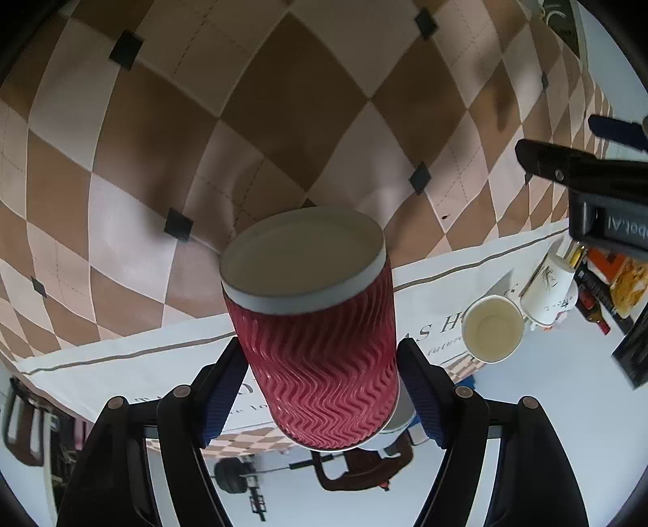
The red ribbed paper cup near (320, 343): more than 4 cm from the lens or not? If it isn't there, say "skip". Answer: Yes
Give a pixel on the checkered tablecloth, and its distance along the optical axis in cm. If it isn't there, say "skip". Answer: (162, 121), 6.1 cm
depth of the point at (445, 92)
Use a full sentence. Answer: The point at (445, 92) appears at a camera distance of 8.0 cm.
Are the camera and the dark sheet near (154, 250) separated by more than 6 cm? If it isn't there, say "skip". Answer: skip
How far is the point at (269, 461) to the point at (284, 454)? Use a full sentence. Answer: Measured in 3D, the distance from the point at (269, 461) to the point at (284, 454) is 35.4 cm.
